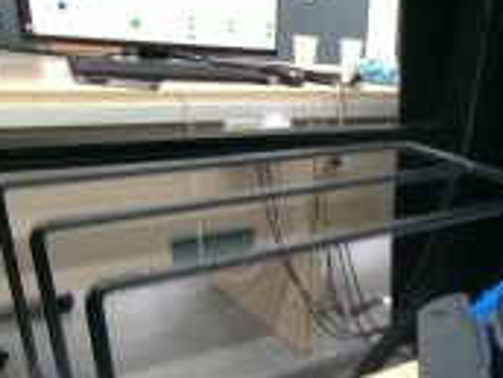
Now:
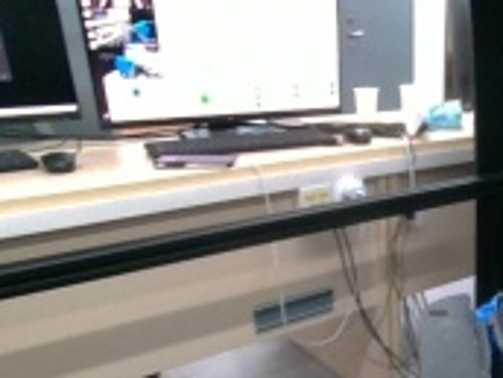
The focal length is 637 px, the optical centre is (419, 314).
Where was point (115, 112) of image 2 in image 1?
[38, 24]
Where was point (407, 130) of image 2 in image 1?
[341, 79]
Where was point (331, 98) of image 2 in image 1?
[267, 39]
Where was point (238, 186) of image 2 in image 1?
[162, 109]
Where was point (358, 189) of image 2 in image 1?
[285, 127]
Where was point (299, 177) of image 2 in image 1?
[226, 109]
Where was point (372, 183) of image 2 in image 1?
[300, 124]
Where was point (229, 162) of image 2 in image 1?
[154, 85]
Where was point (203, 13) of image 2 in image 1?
out of view
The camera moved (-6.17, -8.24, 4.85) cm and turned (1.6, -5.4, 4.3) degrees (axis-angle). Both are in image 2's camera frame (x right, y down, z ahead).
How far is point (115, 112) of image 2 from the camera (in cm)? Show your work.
Match in image 1: (38, 24)
Lens distortion: small
Corrected for the turn = (38, 24) rotated by (-1.6, 5.4, -4.3) degrees = (101, 84)
Shift in y = 84 - 112 = -28 px
Pixels from centre = 84 - 314 = -230 px
Depth = (focal length * move down - pixels from centre * move ahead) / shift = (637 * (-8.24) - (-230) * 4.85) / (-28) = (-5248.88 - (-1115.5)) / (-28) = -4133.38 / (-28) = 147.6 cm
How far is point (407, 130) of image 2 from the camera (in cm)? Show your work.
Match in image 1: (341, 79)
Lens distortion: small
Corrected for the turn = (341, 79) rotated by (-1.6, 5.4, -4.3) degrees = (385, 105)
Shift in y = 105 - 130 = -25 px
Pixels from centre = 105 - 314 = -209 px
Depth = (focal length * move down - pixels from centre * move ahead) / shift = (637 * (-8.24) - (-209) * 4.85) / (-25) = (-5248.88 - (-1013.65)) / (-25) = -4235.23 / (-25) = 169.4 cm
